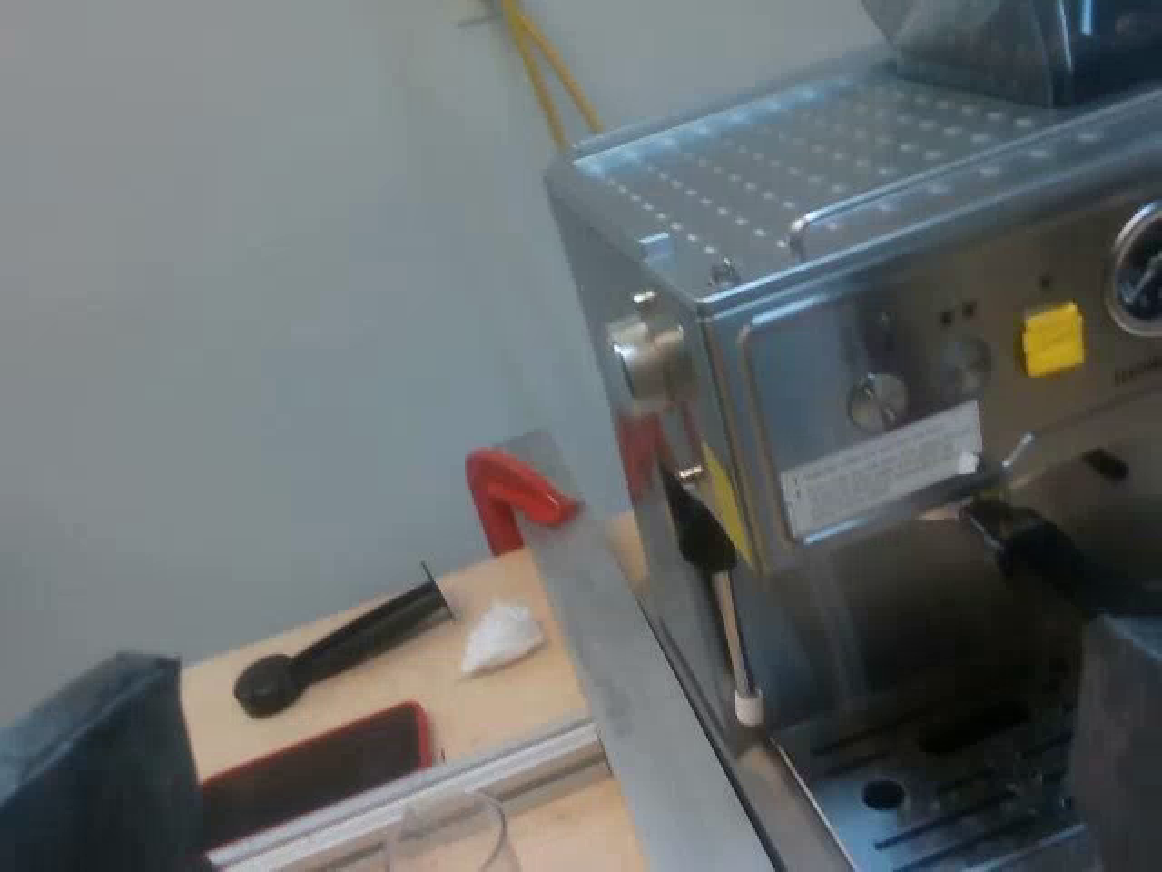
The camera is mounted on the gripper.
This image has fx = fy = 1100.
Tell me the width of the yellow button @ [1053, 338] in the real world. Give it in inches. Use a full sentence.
Width-wise, the yellow button @ [1053, 338] comes in at 0.8 inches.

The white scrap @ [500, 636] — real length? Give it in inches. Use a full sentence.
The overall length of the white scrap @ [500, 636] works out to 2.1 inches.

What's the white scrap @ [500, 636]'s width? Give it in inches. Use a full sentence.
Side to side, the width of the white scrap @ [500, 636] is about 1.4 inches.

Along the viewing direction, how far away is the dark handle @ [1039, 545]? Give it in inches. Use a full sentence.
The estimated depth of the dark handle @ [1039, 545] from the camera is 15.1 inches.

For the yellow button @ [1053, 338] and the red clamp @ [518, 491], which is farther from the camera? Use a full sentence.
Of the two, the yellow button @ [1053, 338] and the red clamp @ [518, 491], the farther is the red clamp.

